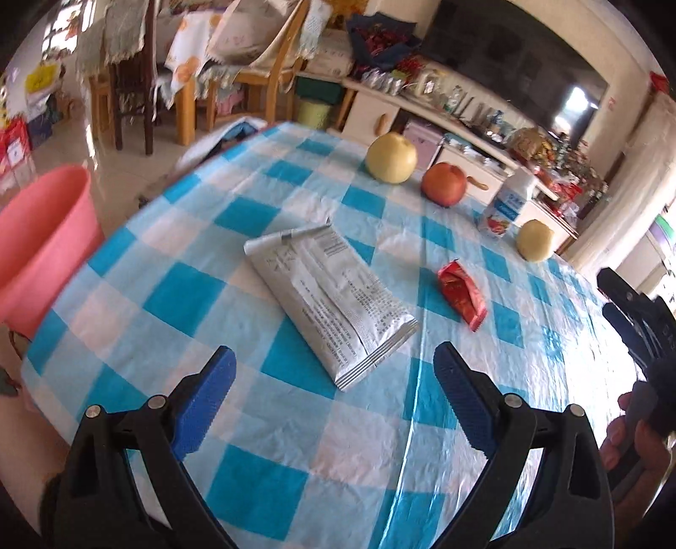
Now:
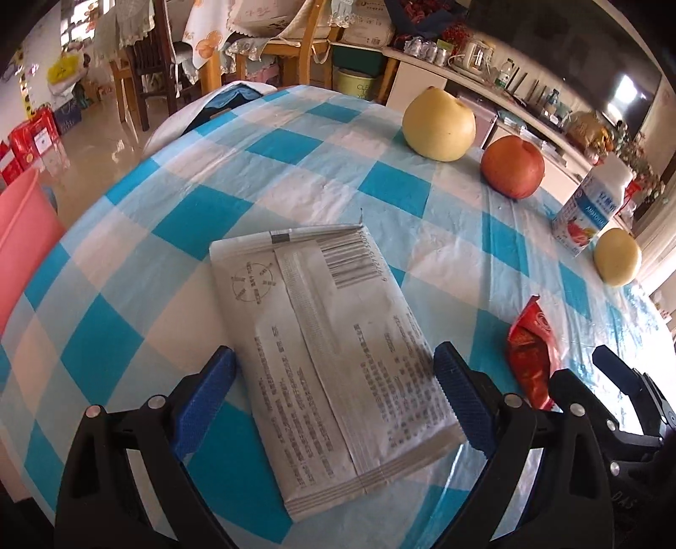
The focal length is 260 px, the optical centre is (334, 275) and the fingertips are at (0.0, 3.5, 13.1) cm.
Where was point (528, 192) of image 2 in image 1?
[454, 202]
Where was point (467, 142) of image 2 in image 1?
[410, 170]
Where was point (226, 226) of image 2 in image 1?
[266, 222]
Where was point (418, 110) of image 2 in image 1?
[376, 149]
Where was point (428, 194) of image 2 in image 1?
[384, 205]
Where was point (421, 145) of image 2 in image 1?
[379, 173]
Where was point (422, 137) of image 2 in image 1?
[379, 168]
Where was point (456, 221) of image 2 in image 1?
[404, 221]
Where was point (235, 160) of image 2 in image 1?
[259, 180]
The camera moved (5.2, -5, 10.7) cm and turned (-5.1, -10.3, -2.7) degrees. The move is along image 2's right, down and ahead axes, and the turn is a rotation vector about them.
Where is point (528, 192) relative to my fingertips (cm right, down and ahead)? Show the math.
Same point in image 1: (454, 202)
Lens distortion: too large to triangulate
Depth by eye ≈ 21.9 cm
Right of the camera ≈ 21.7 cm
Down from the camera ≈ -9.3 cm
From the fingertips = (right, down, depth) - fingertips = (21.7, -9.3, 21.9) - (0.0, 3.5, 13.1) = (21.7, -12.8, 8.8) cm
Is that point where the fingertips would close? no
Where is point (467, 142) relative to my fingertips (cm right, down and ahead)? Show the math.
Same point in image 1: (410, 170)
Lens distortion: too large to triangulate
Depth by eye ≈ 21.5 cm
Right of the camera ≈ 13.6 cm
Down from the camera ≈ -13.6 cm
From the fingertips = (right, down, depth) - fingertips = (13.6, -13.6, 21.5) - (0.0, 3.5, 13.1) = (13.6, -17.1, 8.4) cm
Is that point where the fingertips would close? no
